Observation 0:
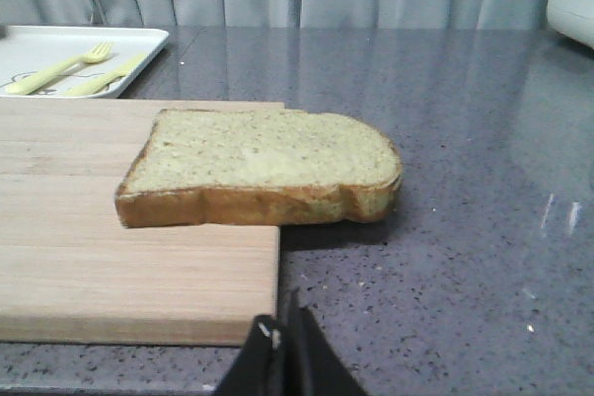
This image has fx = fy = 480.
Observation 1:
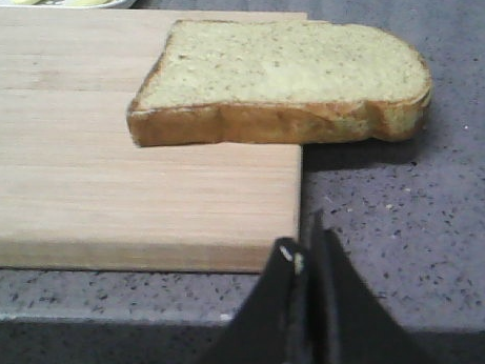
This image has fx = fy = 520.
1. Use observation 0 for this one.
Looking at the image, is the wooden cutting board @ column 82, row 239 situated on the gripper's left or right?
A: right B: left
B
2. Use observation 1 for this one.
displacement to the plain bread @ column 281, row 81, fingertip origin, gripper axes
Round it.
1 cm left / 1 cm up / 15 cm forward
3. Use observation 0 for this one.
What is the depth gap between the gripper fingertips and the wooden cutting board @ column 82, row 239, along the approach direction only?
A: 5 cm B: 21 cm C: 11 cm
C
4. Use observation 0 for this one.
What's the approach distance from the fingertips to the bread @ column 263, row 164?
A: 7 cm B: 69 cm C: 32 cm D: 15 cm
D
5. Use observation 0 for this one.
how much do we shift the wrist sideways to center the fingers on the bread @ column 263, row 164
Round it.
1 cm left
